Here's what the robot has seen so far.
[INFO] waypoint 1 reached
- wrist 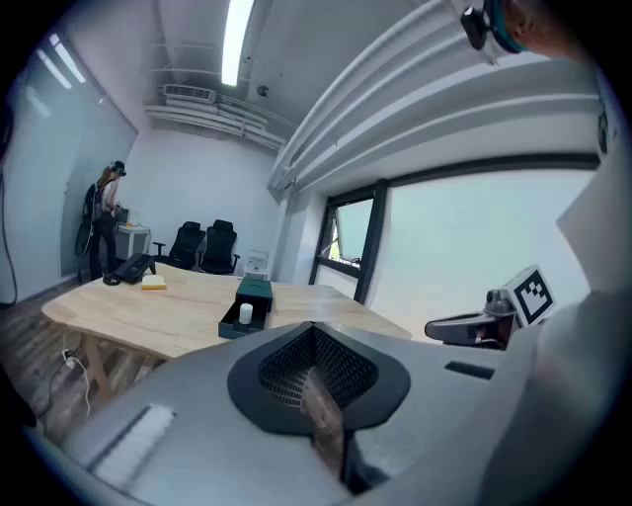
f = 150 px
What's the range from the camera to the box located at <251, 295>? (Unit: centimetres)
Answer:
Around 55.9 cm
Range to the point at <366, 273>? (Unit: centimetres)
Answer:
Around 124.8 cm
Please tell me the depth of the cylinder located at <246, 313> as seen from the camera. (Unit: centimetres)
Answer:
Around 44.6 cm
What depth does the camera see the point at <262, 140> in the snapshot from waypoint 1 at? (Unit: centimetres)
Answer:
Around 222.1 cm
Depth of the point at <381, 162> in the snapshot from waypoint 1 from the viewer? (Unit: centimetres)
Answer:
Around 100.6 cm
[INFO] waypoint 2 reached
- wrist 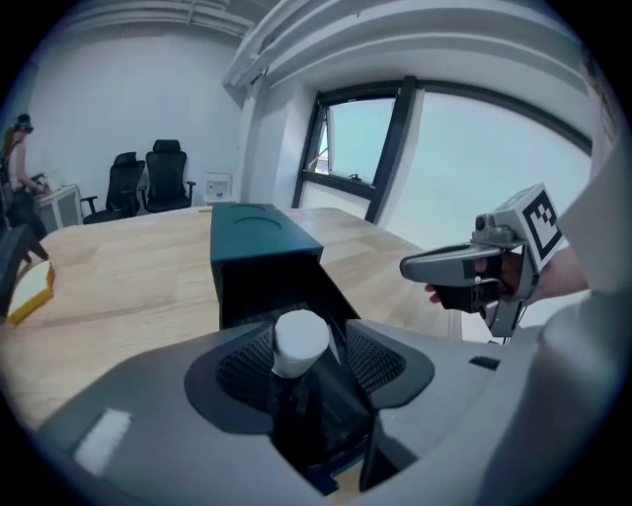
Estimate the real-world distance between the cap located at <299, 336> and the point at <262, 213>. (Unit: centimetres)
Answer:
Around 26.6 cm
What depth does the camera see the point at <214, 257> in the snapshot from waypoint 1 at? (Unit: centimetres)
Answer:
Around 225.8 cm
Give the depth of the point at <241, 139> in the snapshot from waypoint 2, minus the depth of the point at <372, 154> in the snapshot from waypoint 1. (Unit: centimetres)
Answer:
39.0 cm
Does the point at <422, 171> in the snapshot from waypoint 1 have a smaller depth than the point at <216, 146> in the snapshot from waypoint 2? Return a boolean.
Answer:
True
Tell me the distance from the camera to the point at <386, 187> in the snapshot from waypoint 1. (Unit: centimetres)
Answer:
Around 125.3 cm
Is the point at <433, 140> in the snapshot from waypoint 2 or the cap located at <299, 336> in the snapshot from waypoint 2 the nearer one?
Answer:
The cap located at <299, 336> in the snapshot from waypoint 2
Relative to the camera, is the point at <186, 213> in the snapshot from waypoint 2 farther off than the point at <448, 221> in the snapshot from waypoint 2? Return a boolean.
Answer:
False
